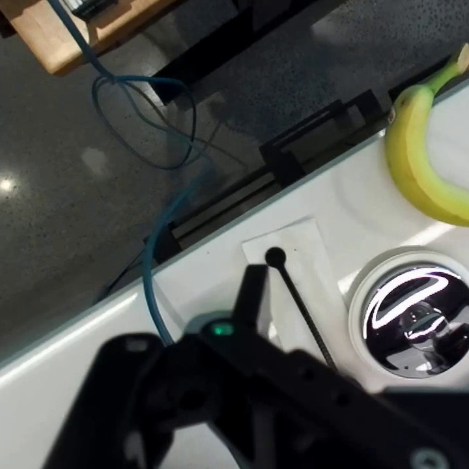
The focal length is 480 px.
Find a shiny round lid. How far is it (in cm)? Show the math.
Location: (421, 305)
Opposite edges: (419, 263), (419, 377)
Size in pixels = 377 - 263 = 114 px
Actual size ≈ 12.7 cm
Depth = focal length · actual size / size in pixels = 480 · 12.7 / 114 = 53.5 cm
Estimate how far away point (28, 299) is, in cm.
136.4
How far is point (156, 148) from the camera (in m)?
1.295
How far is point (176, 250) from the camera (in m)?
0.559
